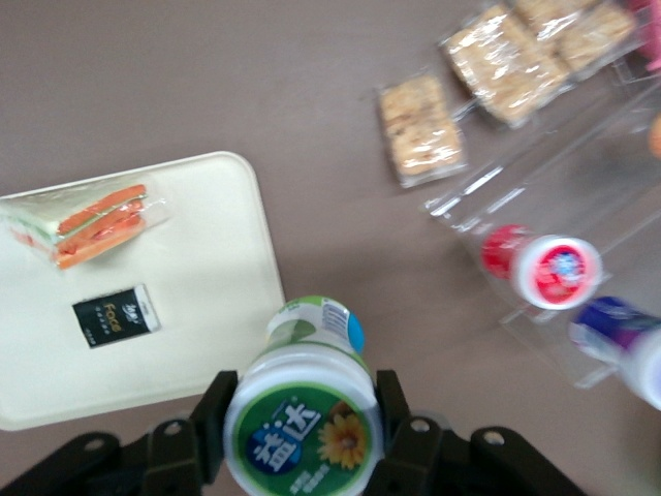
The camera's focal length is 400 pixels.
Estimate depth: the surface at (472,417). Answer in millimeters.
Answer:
499mm.
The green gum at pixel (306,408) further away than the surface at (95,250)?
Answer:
No.
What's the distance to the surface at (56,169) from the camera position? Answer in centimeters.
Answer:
43.0cm.
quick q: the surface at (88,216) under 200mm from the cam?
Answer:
No.
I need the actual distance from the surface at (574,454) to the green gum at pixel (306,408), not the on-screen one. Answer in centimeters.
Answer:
54.8cm.
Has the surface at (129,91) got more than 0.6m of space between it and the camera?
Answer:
No.
